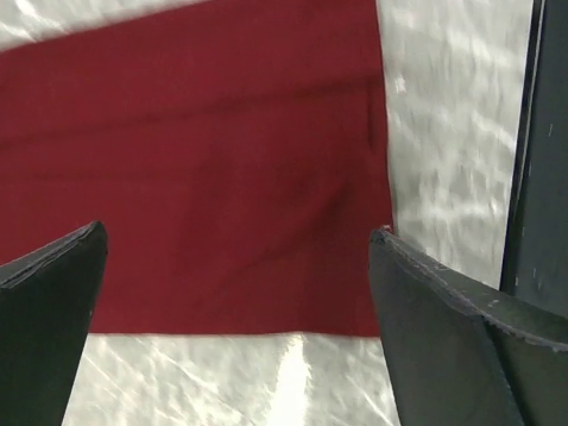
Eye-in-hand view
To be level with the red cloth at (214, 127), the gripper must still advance 16.5 centimetres.
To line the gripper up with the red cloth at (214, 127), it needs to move 2.5 centimetres to the left.
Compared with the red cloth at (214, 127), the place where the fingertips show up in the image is lower.
